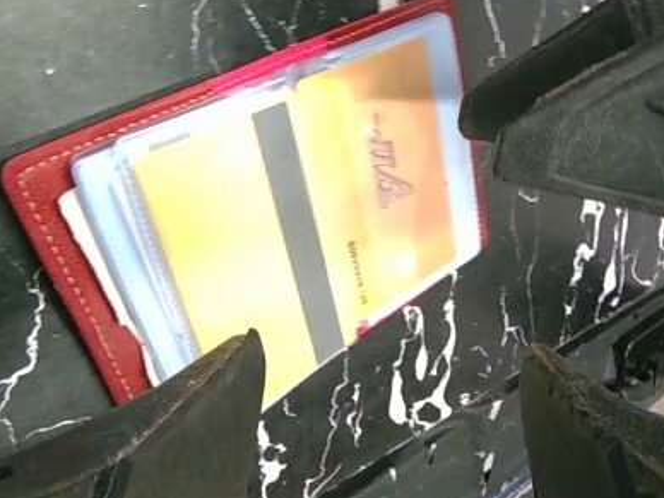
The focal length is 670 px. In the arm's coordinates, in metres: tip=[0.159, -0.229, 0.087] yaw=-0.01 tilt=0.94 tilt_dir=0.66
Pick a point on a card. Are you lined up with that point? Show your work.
Card: at (315, 195)
Going straight down, the gripper lands at: (227, 282)
Gap right in the picture ≈ 0.033 m
Gap up in the picture ≈ 0.019 m
Picture right, in the arm's axes = (cos(yaw), sin(yaw)) = (cos(-0.01), sin(-0.01)) = (1.000, -0.010)
Picture up, in the arm's axes = (-sin(yaw), cos(yaw)) = (0.010, 1.000)
Move = gap right · picture right + gap up · picture up = 0.033 · (1.000, -0.010) + 0.019 · (0.010, 1.000) = (0.033, 0.019) m
New position = tip + move = (0.159, -0.229) + (0.033, 0.019) = (0.192, -0.210) m
Distance to move = √(0.033² + 0.019²) = 0.038 m
Lined up (within 0.02 m)? 0.038 ≥ 0.02, so no
